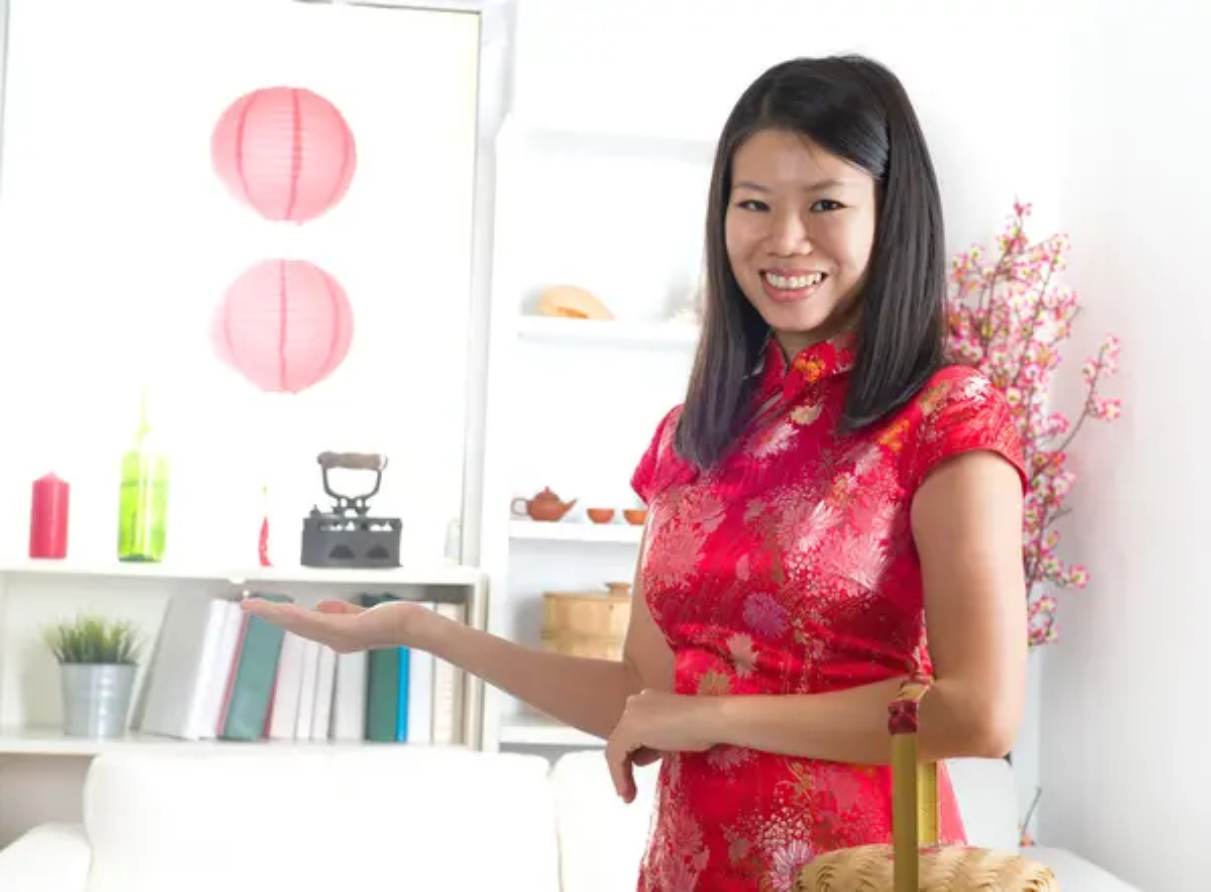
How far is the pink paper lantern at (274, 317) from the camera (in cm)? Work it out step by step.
Edges: (213, 325), (353, 325)
Physical size ≈ 31.0 cm
Apparent size = 353 - 213 = 140 px
Focal length ≈ 1630 px
Depth = focal length · physical size / apparent size = 1630 · 31.0 / 140 = 360.9 cm
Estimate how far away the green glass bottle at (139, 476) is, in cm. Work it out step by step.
Edges: (145, 390), (136, 562)
Physical size ≈ 36.4 cm
Apparent size = √((145 - 136)² + (562 - 390)²) = 172 px
Depth = focal length · physical size / apparent size = 1630 · 36.4 / 172 = 345.0 cm
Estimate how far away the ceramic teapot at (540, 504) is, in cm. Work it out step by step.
Edges: (513, 498), (569, 511)
Physical size ≈ 12.4 cm
Apparent size = √((569 - 513)² + (511 - 498)²) = 57 px
Depth = focal length · physical size / apparent size = 1630 · 12.4 / 57 = 354.6 cm
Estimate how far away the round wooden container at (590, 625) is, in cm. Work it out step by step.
Edges: (541, 625), (627, 625)
Physical size ≈ 17.8 cm
Apparent size = 627 - 541 = 86 px
Depth = focal length · physical size / apparent size = 1630 · 17.8 / 86 = 337.4 cm
